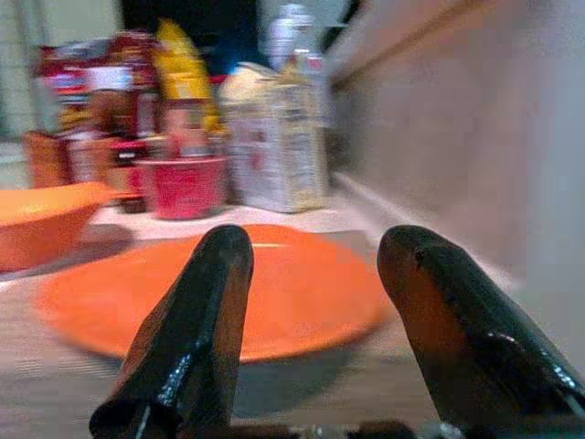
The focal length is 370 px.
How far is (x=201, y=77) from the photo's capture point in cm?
60.4

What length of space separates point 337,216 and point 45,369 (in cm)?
38.3

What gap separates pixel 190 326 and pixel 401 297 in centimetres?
5.3

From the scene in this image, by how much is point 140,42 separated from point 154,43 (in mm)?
21

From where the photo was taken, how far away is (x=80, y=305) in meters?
0.231

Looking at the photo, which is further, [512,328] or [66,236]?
[66,236]

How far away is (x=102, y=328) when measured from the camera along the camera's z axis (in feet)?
0.680

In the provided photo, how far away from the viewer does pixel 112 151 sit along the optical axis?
0.554 metres

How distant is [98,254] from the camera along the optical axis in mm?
369

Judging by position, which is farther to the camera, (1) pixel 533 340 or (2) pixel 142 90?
(2) pixel 142 90

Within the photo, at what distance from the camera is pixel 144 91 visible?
1.914ft

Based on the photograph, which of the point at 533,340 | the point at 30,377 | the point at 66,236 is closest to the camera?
the point at 533,340

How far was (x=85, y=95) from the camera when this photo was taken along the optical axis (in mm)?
579

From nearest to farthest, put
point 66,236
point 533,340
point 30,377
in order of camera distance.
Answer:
point 533,340 < point 30,377 < point 66,236

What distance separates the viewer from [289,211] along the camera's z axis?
536 mm

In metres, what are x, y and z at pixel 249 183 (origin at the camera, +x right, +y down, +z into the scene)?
(-0.069, -0.051, 0.580)

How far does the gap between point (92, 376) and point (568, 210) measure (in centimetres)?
27.3

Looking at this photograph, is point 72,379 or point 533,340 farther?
point 72,379

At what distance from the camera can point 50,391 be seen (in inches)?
7.89

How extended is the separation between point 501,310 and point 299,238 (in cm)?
29.7

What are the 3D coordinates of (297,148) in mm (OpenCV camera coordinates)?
(6, -96, 527)

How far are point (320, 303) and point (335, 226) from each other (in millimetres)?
233

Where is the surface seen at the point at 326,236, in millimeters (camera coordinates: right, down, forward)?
(38, 23, 420)
